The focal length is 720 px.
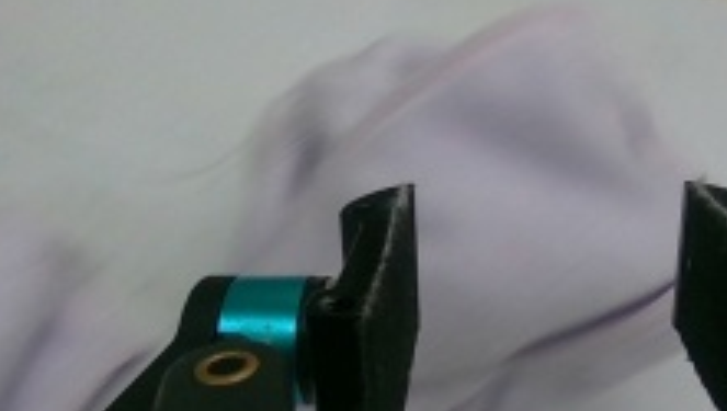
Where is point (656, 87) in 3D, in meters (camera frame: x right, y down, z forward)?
(0.125, -0.051, 0.290)

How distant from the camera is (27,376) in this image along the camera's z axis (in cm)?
23.2

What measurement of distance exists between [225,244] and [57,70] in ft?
0.428

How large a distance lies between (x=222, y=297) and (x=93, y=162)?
0.739 feet

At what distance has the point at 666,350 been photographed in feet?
0.696

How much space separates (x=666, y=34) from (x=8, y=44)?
0.296m

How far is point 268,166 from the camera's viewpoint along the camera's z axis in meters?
0.279

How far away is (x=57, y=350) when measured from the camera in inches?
9.32

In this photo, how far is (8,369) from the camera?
23.4 cm

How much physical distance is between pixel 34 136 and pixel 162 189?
0.208ft

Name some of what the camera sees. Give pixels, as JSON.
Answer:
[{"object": "towel", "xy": [504, 185]}]

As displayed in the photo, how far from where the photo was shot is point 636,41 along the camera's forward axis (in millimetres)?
311

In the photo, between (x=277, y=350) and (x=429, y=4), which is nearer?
(x=277, y=350)

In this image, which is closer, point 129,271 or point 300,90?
point 129,271

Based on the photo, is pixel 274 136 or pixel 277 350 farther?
pixel 274 136

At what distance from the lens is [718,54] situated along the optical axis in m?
0.301

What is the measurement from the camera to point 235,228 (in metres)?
0.262

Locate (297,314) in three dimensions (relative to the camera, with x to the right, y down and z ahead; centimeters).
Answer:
(-0.7, 1.2, 7.9)
